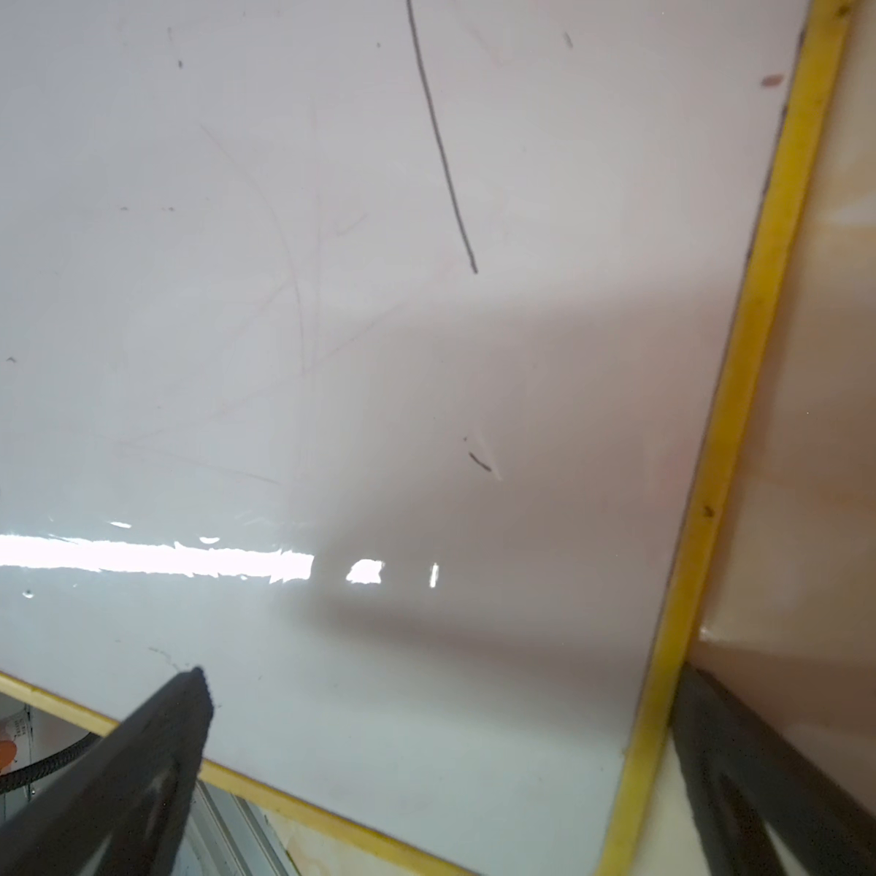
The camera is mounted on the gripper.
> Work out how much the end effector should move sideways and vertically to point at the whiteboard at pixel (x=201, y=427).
0.060 metres left, then 0.032 metres up
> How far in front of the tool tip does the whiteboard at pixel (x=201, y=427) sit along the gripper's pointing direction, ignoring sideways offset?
0.049 metres
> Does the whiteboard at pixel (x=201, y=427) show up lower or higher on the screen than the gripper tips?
higher
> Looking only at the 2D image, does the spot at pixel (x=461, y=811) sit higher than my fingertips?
no
